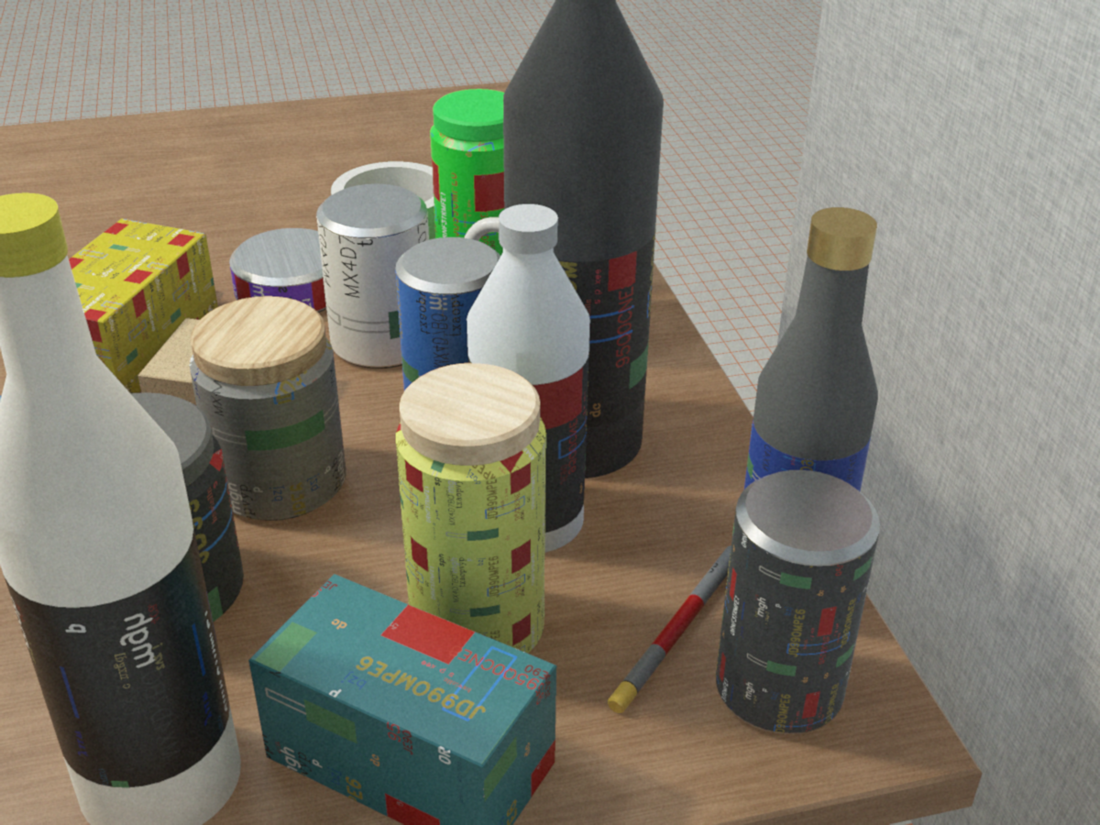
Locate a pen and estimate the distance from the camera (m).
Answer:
[669, 634], 0.684 m

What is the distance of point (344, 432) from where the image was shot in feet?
2.765

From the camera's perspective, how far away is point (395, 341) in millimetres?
888

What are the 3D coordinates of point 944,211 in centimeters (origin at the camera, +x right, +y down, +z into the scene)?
(36.8, -18.8, 120.0)

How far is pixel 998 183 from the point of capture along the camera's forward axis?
1107 mm

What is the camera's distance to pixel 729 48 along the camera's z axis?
3.418m

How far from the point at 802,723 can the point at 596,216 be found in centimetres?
28.5

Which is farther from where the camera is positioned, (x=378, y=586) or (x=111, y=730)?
(x=378, y=586)

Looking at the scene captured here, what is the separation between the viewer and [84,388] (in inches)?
18.65

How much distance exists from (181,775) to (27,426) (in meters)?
0.188

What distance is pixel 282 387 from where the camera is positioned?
715 mm

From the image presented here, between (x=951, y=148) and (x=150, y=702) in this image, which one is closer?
(x=150, y=702)

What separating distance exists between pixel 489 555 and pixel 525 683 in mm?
71

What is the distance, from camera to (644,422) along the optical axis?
85.4 cm

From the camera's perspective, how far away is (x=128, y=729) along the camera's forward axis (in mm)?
544

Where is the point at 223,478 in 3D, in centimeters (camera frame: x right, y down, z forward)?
(-17.1, 3.5, 67.2)

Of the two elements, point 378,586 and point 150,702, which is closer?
point 150,702

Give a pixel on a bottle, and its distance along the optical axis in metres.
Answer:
[103, 555], 0.489 metres

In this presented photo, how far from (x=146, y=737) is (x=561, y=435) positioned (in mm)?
268
